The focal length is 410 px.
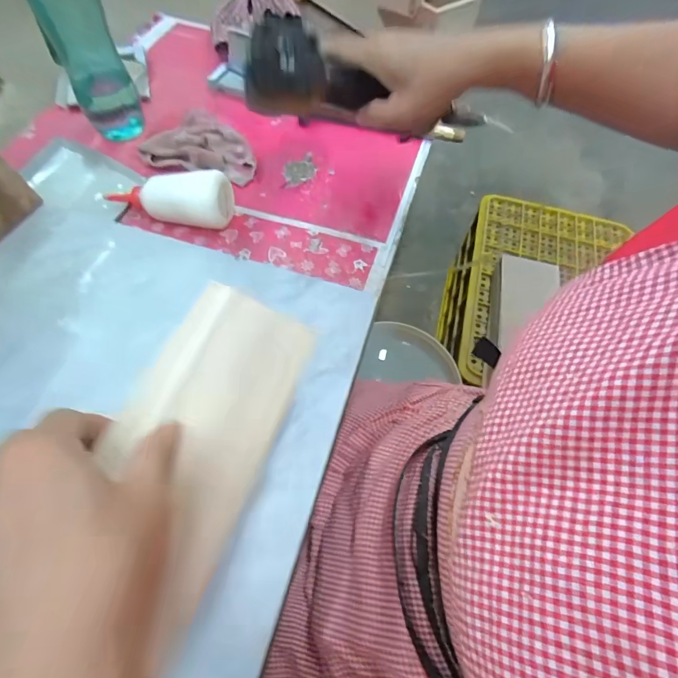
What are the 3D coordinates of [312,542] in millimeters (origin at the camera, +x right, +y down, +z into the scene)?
(-27, 214, 436)

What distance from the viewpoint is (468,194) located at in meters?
1.591

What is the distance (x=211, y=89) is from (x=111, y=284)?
418 millimetres

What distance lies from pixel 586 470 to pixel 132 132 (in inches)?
27.71

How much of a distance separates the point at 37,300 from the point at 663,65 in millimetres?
592

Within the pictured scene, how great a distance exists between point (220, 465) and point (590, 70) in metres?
0.406

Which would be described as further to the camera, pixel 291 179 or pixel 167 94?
pixel 167 94

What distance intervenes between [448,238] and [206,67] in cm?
93.5

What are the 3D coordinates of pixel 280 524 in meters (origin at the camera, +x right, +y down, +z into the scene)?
(-0.049, 0.154, 0.342)

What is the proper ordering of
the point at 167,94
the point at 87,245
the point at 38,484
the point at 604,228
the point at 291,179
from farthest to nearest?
the point at 604,228, the point at 167,94, the point at 291,179, the point at 87,245, the point at 38,484

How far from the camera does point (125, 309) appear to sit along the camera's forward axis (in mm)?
440

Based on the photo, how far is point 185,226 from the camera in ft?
1.675

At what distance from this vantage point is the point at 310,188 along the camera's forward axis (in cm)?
56.6

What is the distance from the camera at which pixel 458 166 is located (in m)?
1.471

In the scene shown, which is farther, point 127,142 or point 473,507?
point 127,142

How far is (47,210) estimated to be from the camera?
0.506 m

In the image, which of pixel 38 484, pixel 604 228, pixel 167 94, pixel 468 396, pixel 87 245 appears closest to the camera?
pixel 38 484

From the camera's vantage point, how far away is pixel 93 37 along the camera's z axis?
519 mm

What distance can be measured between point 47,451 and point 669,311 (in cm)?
25.9

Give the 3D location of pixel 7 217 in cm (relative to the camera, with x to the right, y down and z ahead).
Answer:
(-37.9, -13.9, 47.3)

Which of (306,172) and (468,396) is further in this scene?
(306,172)

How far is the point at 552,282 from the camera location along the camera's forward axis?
0.884 metres

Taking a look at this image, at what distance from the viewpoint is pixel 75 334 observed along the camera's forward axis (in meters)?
0.420
